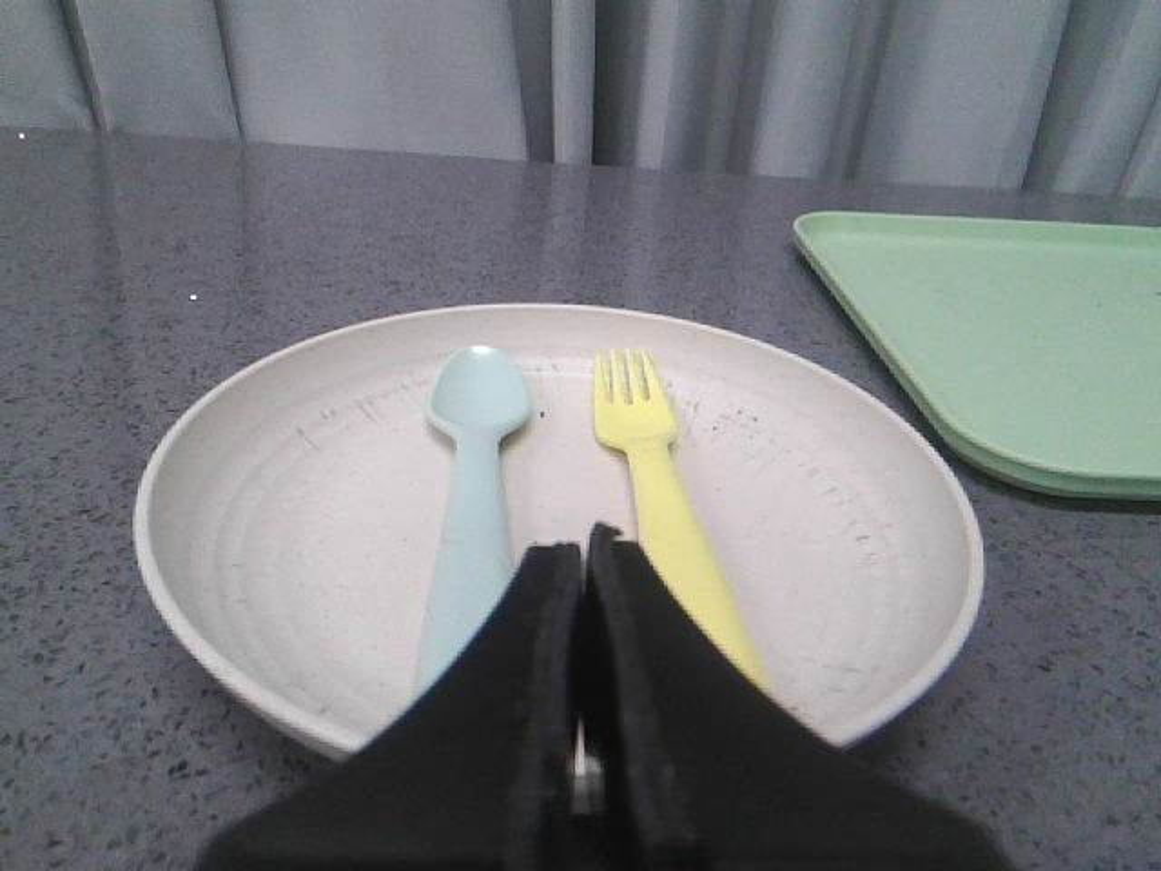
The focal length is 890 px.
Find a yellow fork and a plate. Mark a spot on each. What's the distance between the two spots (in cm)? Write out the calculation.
Yellow fork: at (657, 492), depth: about 24.4 cm
Plate: at (273, 525), depth: about 23.1 cm
Difference across the image: about 10.1 cm
Depth difference = 24.4 - 23.1 = 1.3 cm
Straight-line distance = sqrt(difference across the image^2 + depth difference^2) = sqrt(10.1^2 + 1.3^2) = 10.2 cm
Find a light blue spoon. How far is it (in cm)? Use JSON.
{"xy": [468, 492], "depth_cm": 23.6}
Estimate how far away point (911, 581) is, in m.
0.218
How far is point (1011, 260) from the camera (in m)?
0.477
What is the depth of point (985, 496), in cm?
27.7
